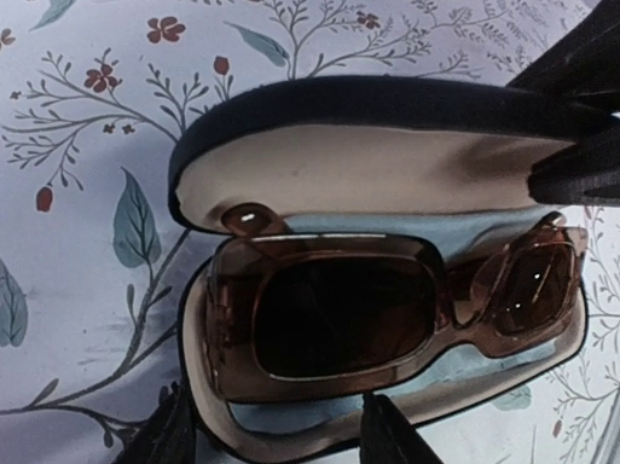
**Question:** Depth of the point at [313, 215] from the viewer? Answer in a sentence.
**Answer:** The depth is 3.9in.

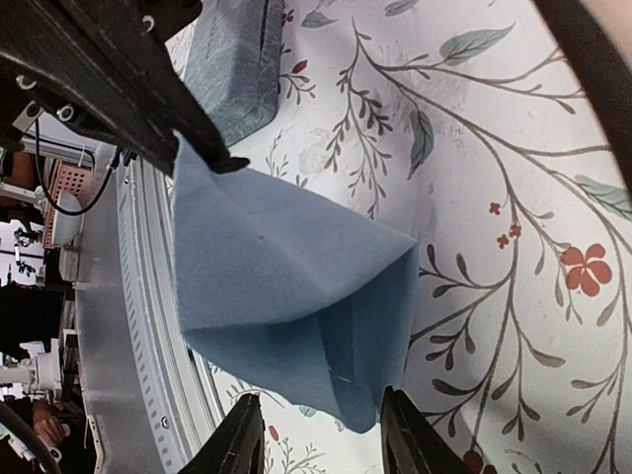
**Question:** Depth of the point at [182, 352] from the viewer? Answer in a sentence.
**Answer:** The depth is 8.4in.

